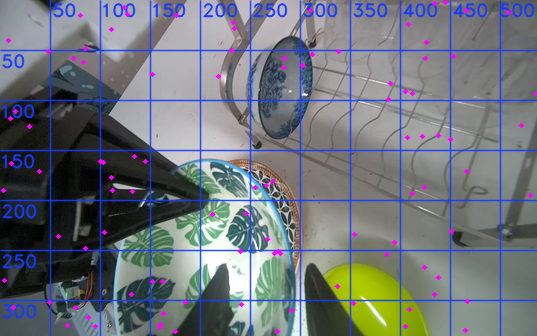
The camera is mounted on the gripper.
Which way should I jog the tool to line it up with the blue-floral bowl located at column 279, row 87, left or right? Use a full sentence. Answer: For alignment with the blue-floral bowl located at column 279, row 87, the direction of travel is right.
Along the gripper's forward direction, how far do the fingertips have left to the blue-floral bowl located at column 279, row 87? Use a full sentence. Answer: The fingertips would come level with the blue-floral bowl located at column 279, row 87 after a forward move of 9.9 in.
